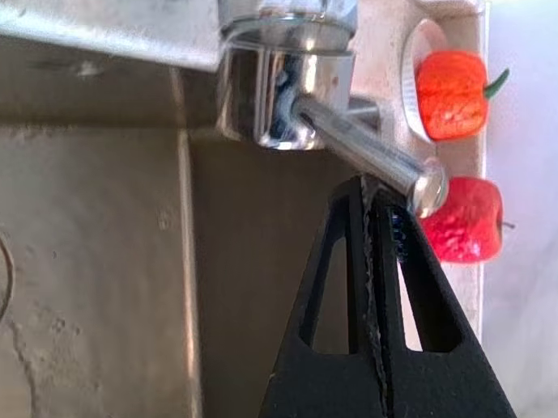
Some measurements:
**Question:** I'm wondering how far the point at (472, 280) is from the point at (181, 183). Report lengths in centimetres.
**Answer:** ~31.2 cm

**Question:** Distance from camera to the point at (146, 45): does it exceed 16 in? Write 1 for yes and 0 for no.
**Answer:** 0

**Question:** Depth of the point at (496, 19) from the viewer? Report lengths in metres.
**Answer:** Around 0.490 m.

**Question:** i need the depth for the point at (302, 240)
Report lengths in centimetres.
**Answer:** It's 48.2 cm away.

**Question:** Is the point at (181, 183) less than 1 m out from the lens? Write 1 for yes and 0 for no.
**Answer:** 1

